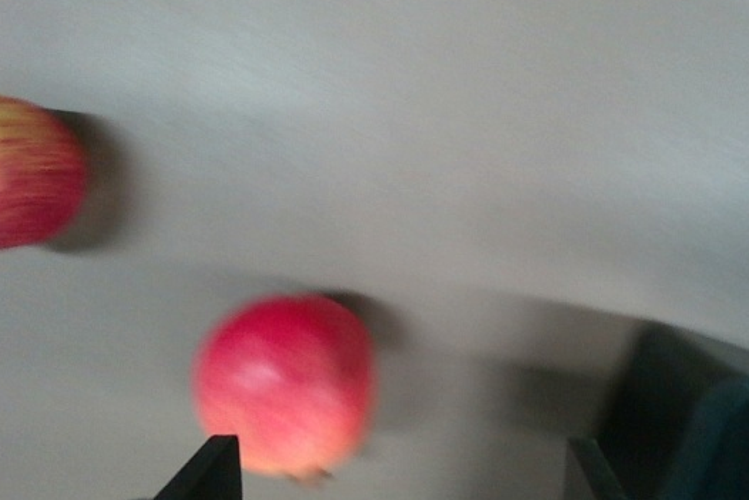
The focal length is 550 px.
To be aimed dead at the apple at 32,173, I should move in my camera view up.
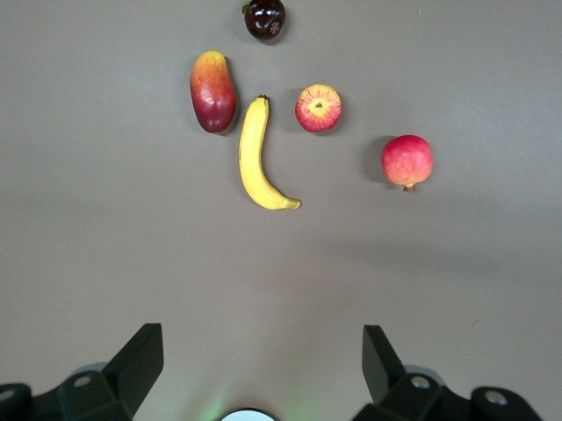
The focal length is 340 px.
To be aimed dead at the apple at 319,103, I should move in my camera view up.
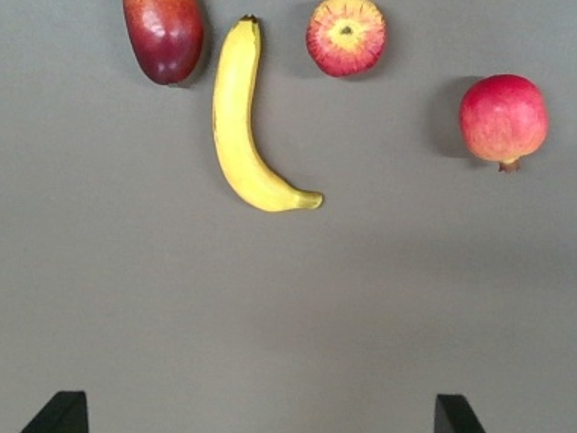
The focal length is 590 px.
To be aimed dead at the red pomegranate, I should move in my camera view up.
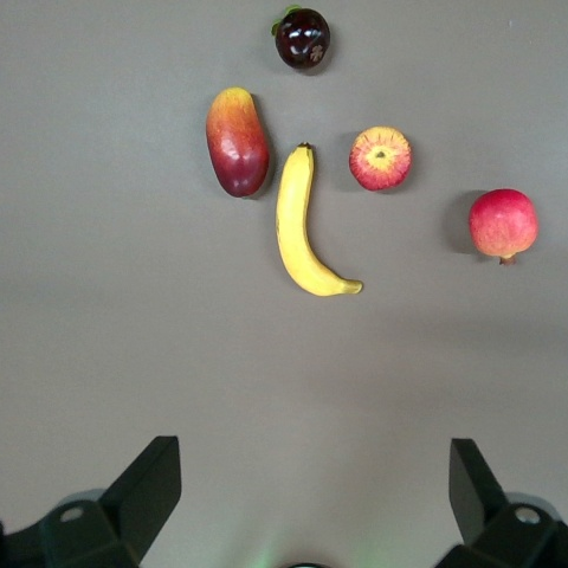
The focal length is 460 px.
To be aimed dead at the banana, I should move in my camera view up.
